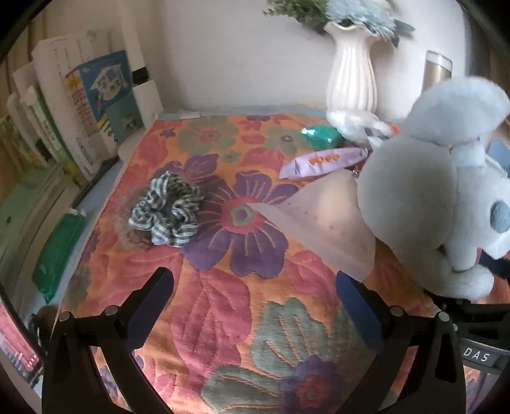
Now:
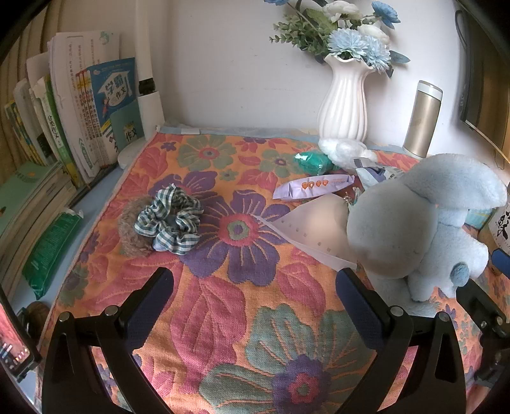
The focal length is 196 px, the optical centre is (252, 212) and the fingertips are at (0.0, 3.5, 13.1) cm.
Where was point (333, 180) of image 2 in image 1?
[344, 154]
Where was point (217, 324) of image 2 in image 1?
[220, 322]
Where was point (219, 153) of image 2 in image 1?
[220, 135]
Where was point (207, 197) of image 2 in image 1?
[208, 181]
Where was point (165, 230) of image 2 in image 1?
[160, 222]
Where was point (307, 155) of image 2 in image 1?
[314, 129]
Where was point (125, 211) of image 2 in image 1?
[120, 206]
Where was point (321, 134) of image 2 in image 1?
[329, 107]
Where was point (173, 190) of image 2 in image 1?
[167, 178]
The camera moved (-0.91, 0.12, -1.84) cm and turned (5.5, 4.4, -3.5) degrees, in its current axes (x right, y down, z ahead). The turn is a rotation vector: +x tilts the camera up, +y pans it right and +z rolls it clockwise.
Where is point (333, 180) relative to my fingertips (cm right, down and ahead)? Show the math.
Match in image 1: (344, 154)
Lens distortion: too large to triangulate
Estimated depth ≈ 20.3 cm
Right of the camera ≈ 9.0 cm
Down from the camera ≈ -3.6 cm
Offset = (right, down, depth) - fingertips = (9.0, -3.6, 20.3) - (0.0, 3.5, 13.1) = (9.0, -7.1, 7.2) cm
If I closed now, would that point be between the fingertips? no
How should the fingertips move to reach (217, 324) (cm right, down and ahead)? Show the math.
Match in image 1: (220, 322)
Lens distortion: large, but it mostly cancels out here
With the camera's turn undone = (220, 322) rotated by (-5.5, -4.4, 3.5) degrees = (194, 348)
Shift in y = 348 - 324 = 24 px
Pixels from centre = 348 - 212 = 136 px
Depth = (focal length * move down - pixels from centre * move ahead) / shift = (196 * 0.12 - 136 * (-1.84)) / 24 = (23.52 - (-250.24)) / 24 = 273.76 / 24 = 11.4 cm
Right of the camera ≈ -2.3 cm
Down from the camera ≈ 7.4 cm
Offset = (right, down, depth) - fingertips = (-2.3, 7.4, 11.4) - (0.0, 3.5, 13.1) = (-2.3, 3.9, -1.7) cm
If I closed now, would that point be between the fingertips? no
